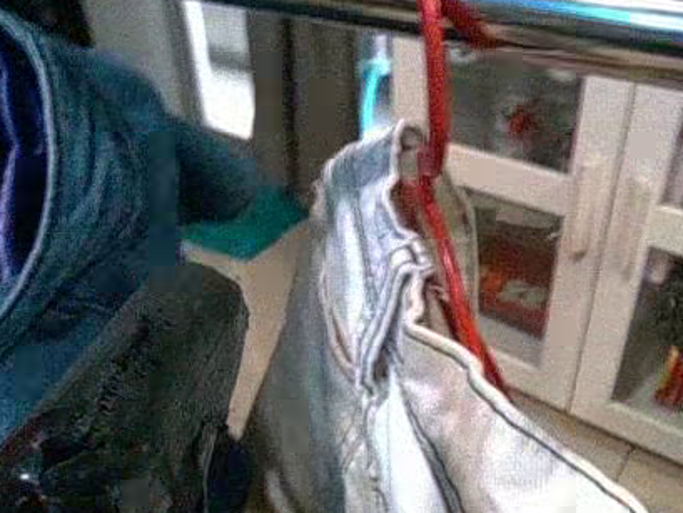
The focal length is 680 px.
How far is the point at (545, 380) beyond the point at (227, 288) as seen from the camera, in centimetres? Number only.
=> 99.3
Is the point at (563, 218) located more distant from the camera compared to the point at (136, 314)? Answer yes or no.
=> Yes
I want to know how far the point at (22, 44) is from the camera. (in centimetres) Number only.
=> 24.6
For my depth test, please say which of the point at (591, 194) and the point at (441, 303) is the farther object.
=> point at (591, 194)
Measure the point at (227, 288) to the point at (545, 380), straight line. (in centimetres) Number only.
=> 107.4
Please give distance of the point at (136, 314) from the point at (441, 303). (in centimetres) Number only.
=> 11.1
